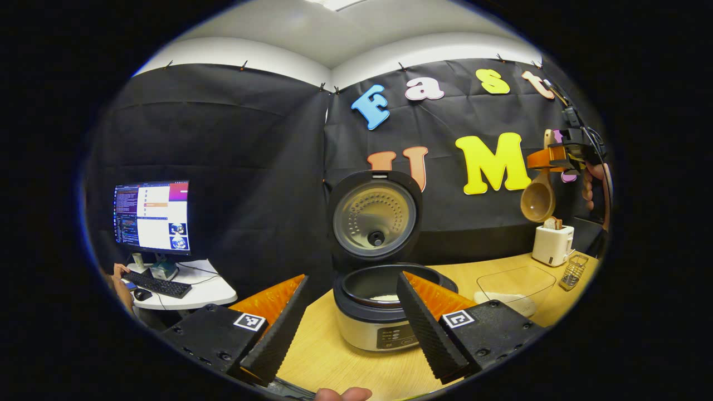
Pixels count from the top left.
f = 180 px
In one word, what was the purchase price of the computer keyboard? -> Unknown
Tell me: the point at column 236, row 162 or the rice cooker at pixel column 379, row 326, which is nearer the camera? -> The rice cooker at pixel column 379, row 326
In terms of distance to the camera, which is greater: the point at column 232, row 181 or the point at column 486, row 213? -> The point at column 232, row 181
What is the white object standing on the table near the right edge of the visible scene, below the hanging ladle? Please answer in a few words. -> A small white toaster.
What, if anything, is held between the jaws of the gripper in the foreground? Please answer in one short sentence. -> The gripper in the foreground is not holding anything.
